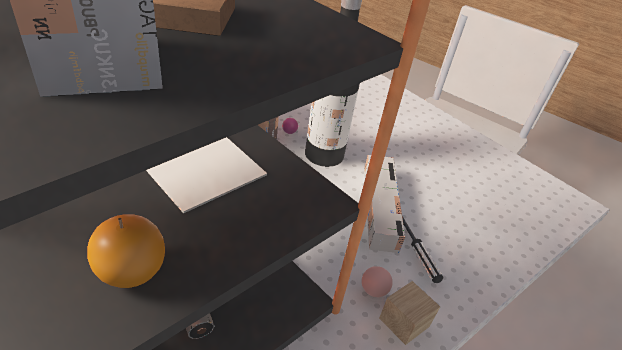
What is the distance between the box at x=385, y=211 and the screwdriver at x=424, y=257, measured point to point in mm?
It's about 92 mm.
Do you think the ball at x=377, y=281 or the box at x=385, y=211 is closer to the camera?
The ball, it seems.
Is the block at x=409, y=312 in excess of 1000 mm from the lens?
no
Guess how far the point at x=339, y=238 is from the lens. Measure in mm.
The camera is 735 mm from the point at x=339, y=238.
